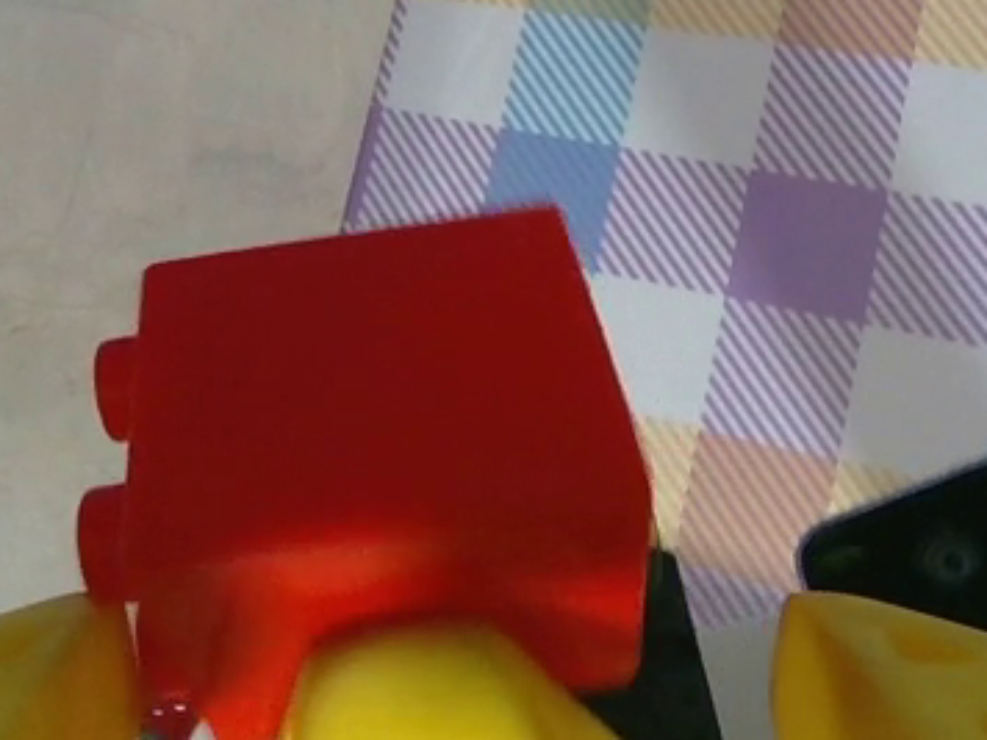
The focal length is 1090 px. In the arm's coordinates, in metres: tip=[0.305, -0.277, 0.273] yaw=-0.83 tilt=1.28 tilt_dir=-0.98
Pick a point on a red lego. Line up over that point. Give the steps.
Red lego: at (381, 430)
Spot straight below the gripper: (450, 650)
Gap right in the picture ≈ 0.003 m
Gap up in the picture ≈ 0.021 m
Picture right, in the arm's axes = (cos(yaw), sin(yaw)) = (cos(-0.83), sin(-0.83)) = (0.675, -0.738)
Picture up, in the arm's axes = (-sin(yaw), cos(yaw)) = (0.738, 0.675)
Move = gap right × picture right + gap up × picture up = 0.003 × (0.675, -0.738) + 0.021 × (0.738, 0.675) = (0.018, 0.012) m
New position = tip + move = (0.305, -0.277) + (0.018, 0.012) = (0.323, -0.265) m
Length of the move = √(0.018² + 0.012²) = 0.022 m
Already lined up (within 0.02 m)? 0.022 ≥ 0.02, so no
